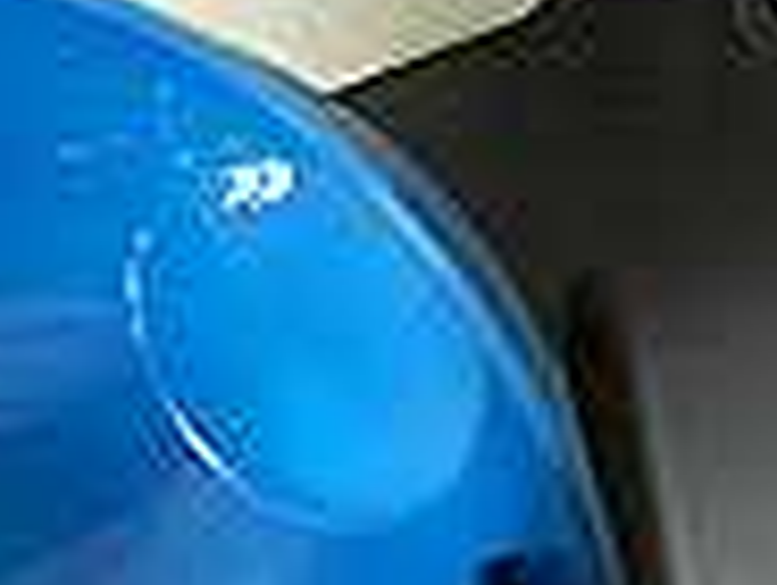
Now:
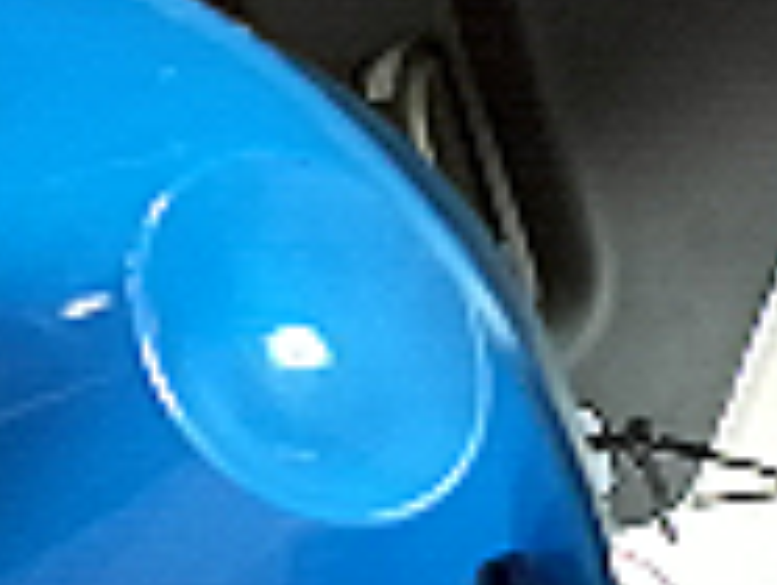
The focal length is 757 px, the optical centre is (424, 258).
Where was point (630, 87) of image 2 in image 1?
[727, 456]
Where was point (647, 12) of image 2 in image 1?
[749, 387]
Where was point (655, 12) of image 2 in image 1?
[757, 389]
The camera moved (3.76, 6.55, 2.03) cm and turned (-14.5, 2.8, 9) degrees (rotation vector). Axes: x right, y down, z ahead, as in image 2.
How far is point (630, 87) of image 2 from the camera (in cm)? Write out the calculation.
In image 1: (727, 456)
Lens distortion: small
Without the rotation = (727, 456) rotated by (14.5, -2.8, -9) degrees = (689, 215)
Disparity in y = 215 − 87 = 128 px
Pixels from centre = 215 − 258 = -43 px
Depth = (focal length × move down − pixels from centre × move ahead) ÷ disparity = (757 × 6.55 − (-43) × 2.03) ÷ 128 = (4958.35 − (-87.29)) ÷ 128 = 5045.64 ÷ 128 = 39.4 cm
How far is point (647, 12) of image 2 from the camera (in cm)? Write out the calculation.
In image 1: (749, 387)
Lens distortion: small
Without the rotation = (749, 387) rotated by (14.5, -2.8, -9) degrees = (706, 146)
Disparity in y = 146 − 12 = 134 px
Pixels from centre = 146 − 258 = -112 px
Depth = (focal length × move down − pixels from centre × move ahead) ÷ disparity = (757 × 6.55 − (-112) × 2.03) ÷ 134 = (4958.35 − (-227.36)) ÷ 134 = 5185.71 ÷ 134 = 38.7 cm
